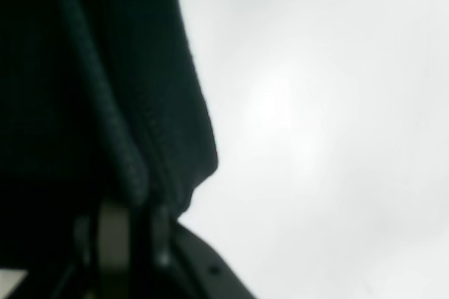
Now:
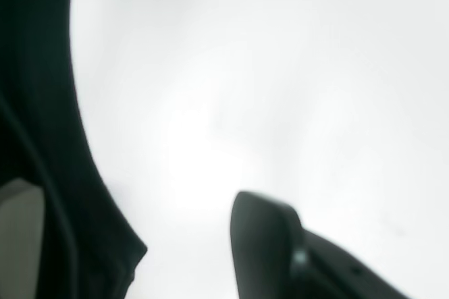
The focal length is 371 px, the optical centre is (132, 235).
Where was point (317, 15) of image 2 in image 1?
out of view
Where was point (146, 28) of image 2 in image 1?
out of view
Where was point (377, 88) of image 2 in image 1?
out of view
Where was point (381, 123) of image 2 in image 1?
out of view
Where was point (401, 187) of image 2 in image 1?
out of view
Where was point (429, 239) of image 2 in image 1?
out of view
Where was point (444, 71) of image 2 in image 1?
out of view
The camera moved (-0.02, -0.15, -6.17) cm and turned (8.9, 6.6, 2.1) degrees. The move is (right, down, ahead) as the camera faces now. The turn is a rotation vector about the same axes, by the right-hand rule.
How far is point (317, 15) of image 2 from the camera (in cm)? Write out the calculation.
Match in image 1: out of view, so can't triangulate
Estimated depth ≈ 20.7 cm
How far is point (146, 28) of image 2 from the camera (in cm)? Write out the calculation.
Match in image 1: out of view, so can't triangulate
Estimated depth ≈ 19.1 cm
